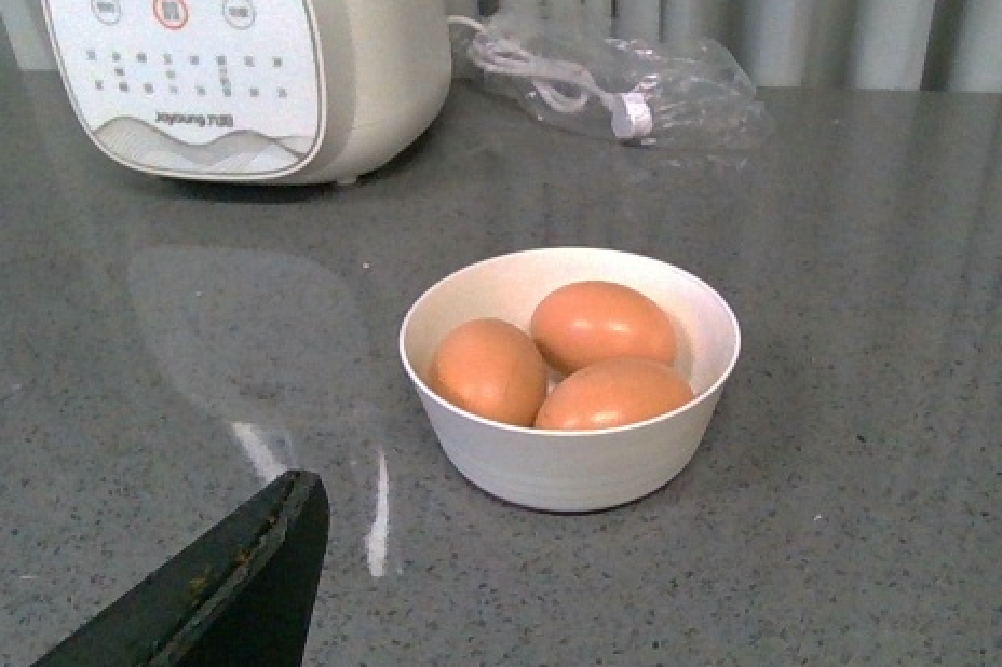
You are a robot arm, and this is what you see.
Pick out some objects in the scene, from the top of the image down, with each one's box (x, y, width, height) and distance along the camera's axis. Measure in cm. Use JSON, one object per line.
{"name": "clear plastic bag", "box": [451, 2, 320, 149], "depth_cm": 62.9}
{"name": "white power cord", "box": [449, 15, 205, 125], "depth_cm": 62.4}
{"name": "white bowl", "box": [400, 248, 341, 264], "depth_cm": 26.7}
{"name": "brown egg", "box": [529, 281, 147, 95], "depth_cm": 32.2}
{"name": "brown egg", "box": [430, 317, 119, 110], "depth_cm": 28.8}
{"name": "brown egg", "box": [536, 356, 157, 76], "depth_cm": 27.3}

